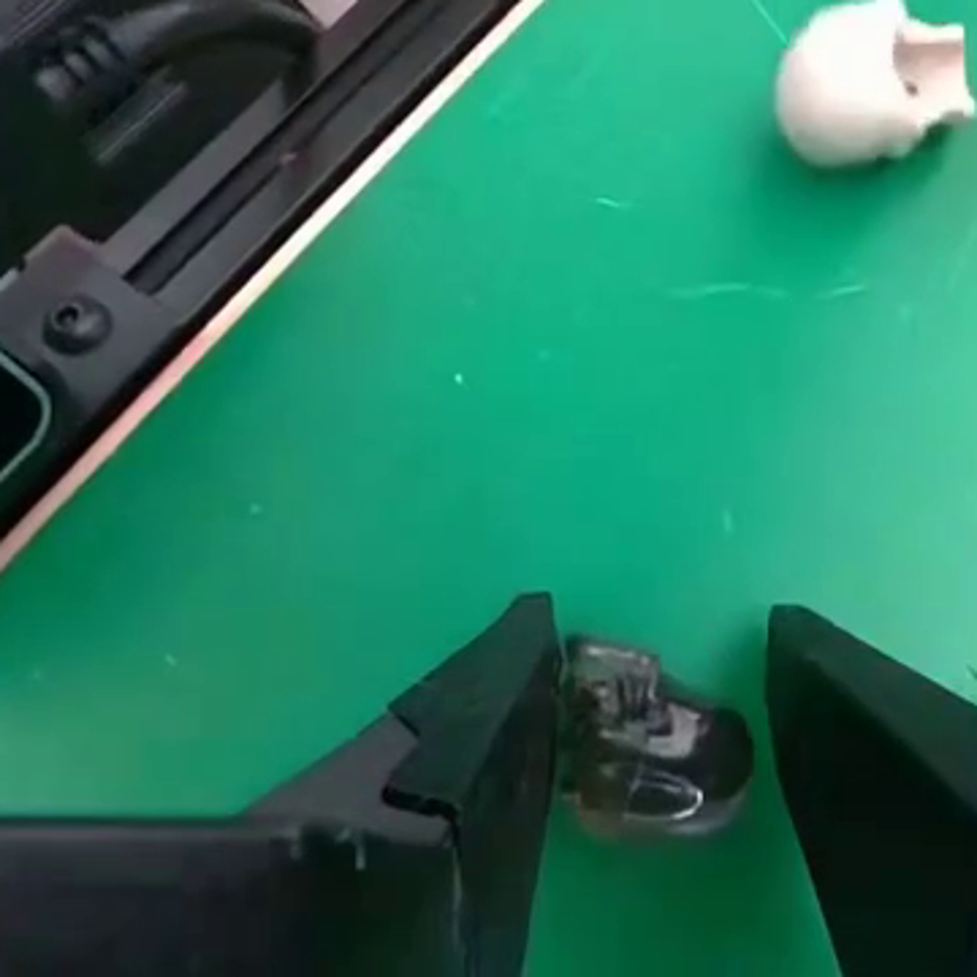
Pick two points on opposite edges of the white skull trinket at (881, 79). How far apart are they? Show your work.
Actual span ~ 2.7 cm
Endpoints: (775, 97), (965, 65)
Span in pixels = sqrt((965 - 775)**2 + (97 - 65)**2) = 193 px
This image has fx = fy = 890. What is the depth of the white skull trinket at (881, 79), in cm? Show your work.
Depth = focal length * actual span / span in pixels = 890 * 2.7 / 193 = 12.5 cm
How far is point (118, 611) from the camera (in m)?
0.109
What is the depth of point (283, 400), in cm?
11.8
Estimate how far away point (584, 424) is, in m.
0.118
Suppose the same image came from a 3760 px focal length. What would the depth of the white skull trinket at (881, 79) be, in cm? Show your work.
Depth = focal length * actual span / span in pixels = 3760 * 2.7 / 193 = 52.6 cm
